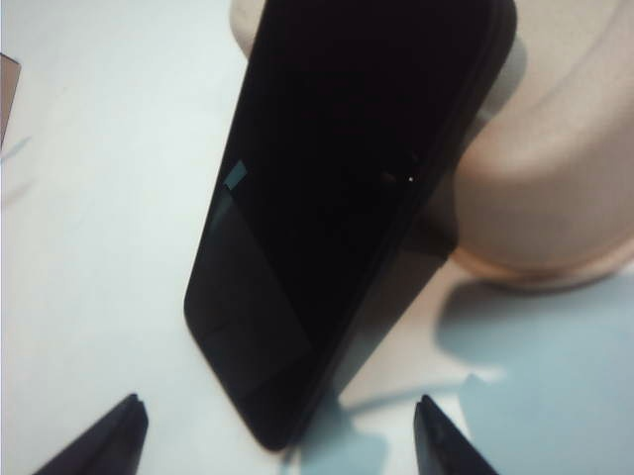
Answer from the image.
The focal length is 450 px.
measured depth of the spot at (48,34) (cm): 39.3
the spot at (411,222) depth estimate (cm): 11.4
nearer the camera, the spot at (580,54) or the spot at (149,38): spot at (580,54)
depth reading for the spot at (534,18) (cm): 11.4
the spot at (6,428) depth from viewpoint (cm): 27.2
